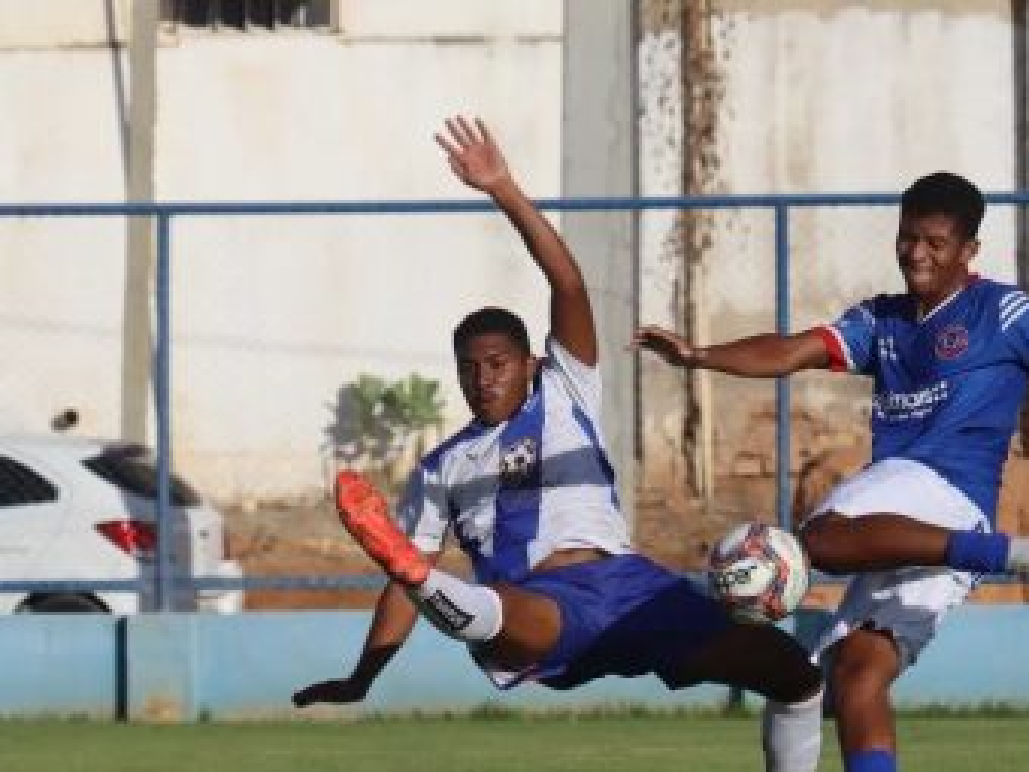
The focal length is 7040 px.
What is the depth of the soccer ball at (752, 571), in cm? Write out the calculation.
Opposite edges: (707, 571), (811, 571)
Real span: about 27.4 cm
Apparent span = 811 - 707 = 104 px
Distance = focal length * real span / apparent span = 7040 * 27.4 / 104 = 1854.8 cm
